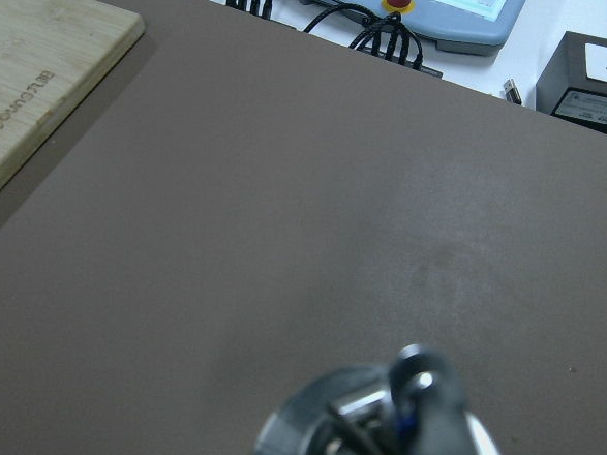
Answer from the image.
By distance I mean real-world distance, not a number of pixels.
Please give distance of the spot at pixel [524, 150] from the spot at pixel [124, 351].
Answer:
I get 11.7 inches.
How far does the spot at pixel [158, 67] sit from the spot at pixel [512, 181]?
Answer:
They're about 11.0 inches apart.
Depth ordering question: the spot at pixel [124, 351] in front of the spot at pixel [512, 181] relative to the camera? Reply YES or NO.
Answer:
YES
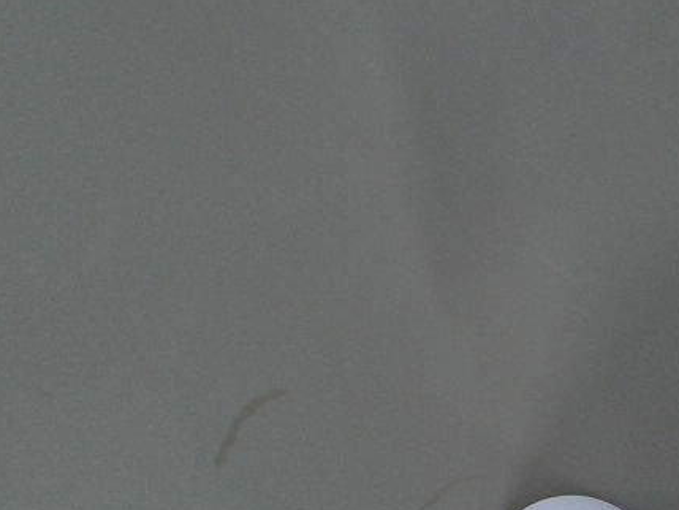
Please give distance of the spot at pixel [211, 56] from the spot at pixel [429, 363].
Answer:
I get 4.5 inches.
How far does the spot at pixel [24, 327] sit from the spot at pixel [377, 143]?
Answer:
They're about 4.8 inches apart.
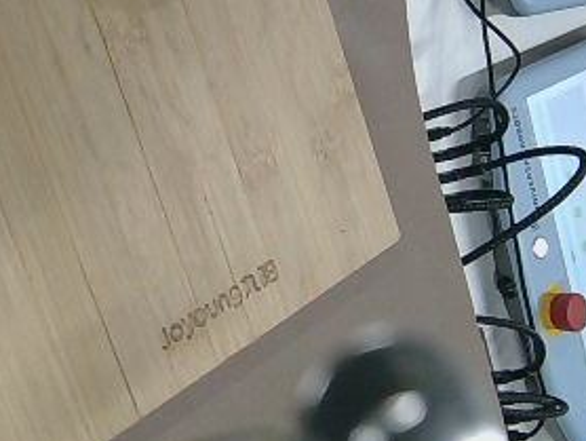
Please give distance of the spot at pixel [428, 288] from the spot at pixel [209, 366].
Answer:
I get 6.6 inches.
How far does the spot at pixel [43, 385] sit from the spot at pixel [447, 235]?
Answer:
They're about 10.5 inches apart.
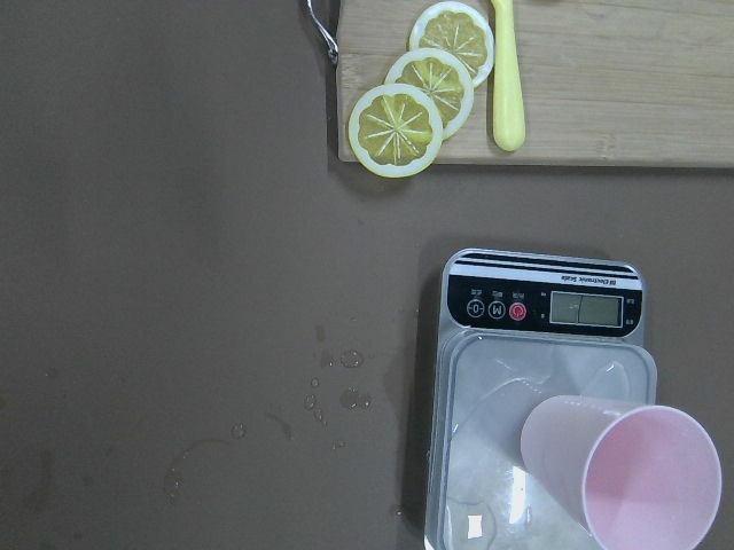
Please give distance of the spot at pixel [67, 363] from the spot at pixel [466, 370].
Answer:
I get 9.4 inches.
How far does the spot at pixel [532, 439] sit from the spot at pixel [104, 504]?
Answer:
They're about 10.1 inches apart.
